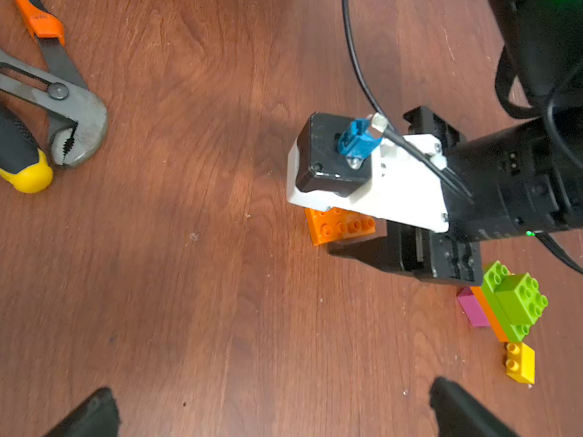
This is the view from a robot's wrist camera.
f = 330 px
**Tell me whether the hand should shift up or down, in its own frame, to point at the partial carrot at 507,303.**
Down.

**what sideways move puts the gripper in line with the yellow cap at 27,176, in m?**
Left: 0.142 m.

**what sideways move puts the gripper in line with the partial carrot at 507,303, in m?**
Right: 0.220 m.

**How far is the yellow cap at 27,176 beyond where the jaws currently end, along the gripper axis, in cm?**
11.1 cm.

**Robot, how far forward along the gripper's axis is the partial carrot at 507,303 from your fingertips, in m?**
0.181 m.

